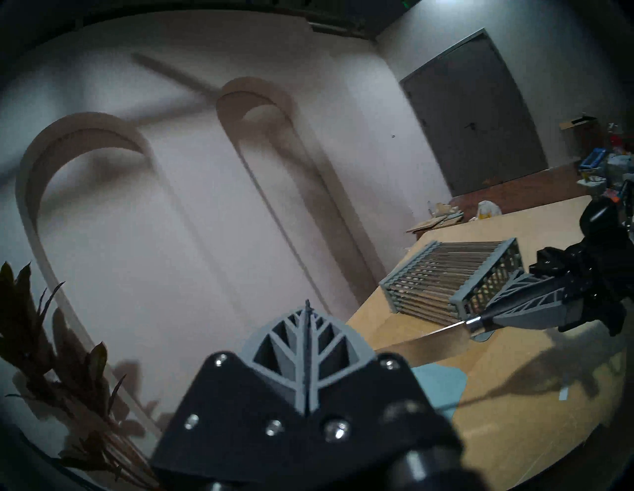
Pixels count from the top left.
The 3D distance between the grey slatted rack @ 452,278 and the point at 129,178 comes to 172 cm.
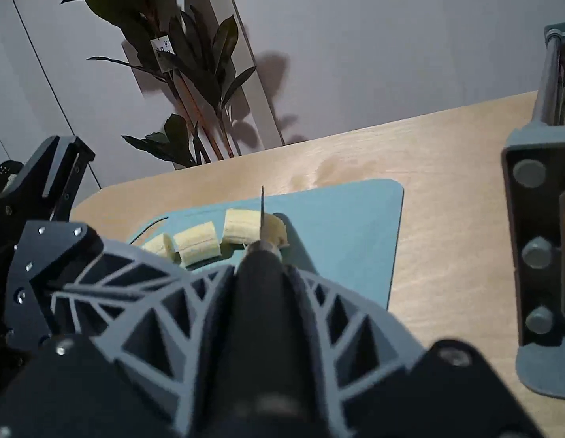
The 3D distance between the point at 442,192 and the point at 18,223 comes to 26 cm.
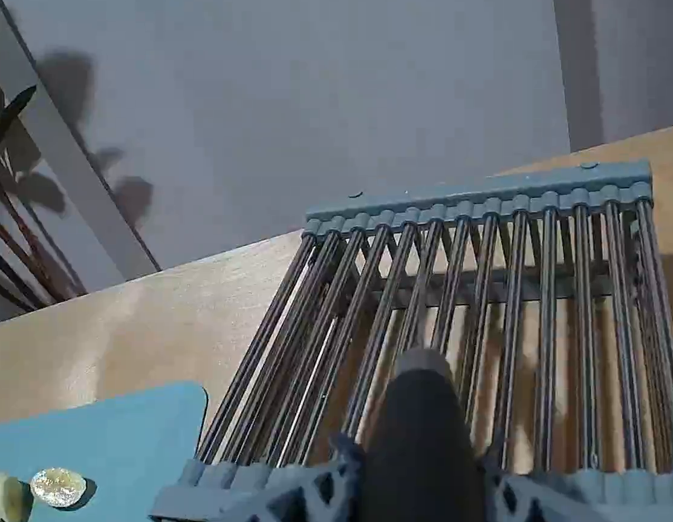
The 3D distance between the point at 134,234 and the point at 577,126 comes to 139 cm.
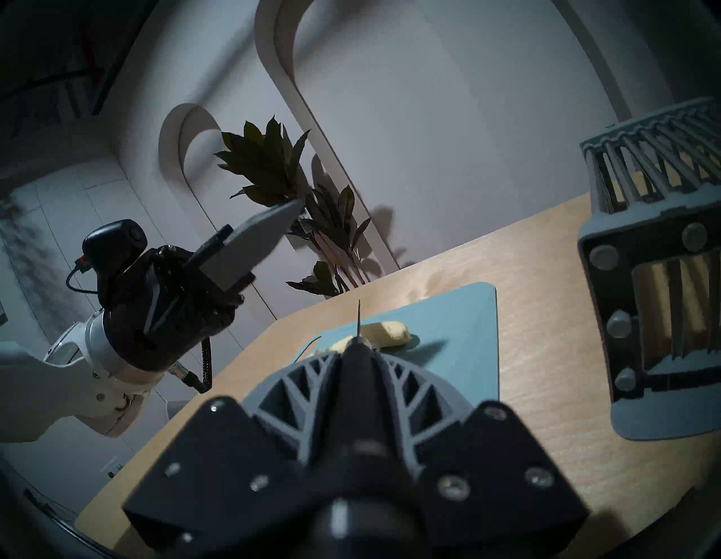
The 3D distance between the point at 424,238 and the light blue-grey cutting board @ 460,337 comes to 147 cm.
